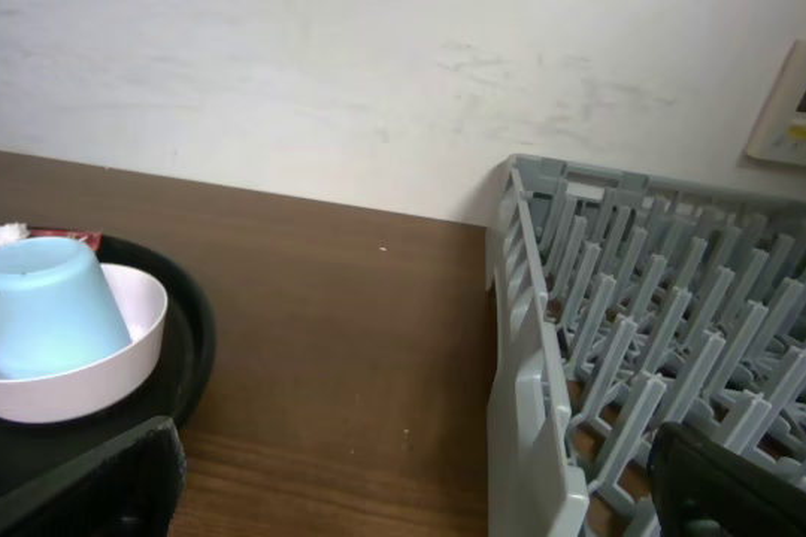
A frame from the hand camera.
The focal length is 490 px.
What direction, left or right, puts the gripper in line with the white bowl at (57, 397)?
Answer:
left
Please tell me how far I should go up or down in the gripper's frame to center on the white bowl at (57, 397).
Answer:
down 10.8 cm
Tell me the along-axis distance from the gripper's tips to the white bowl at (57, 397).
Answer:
14.2 cm
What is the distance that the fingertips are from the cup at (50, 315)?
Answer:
26.1 cm
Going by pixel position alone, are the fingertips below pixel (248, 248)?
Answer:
yes
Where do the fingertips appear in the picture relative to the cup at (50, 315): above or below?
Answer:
below
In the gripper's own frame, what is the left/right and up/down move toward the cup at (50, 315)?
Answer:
left 19.9 cm / down 6.3 cm
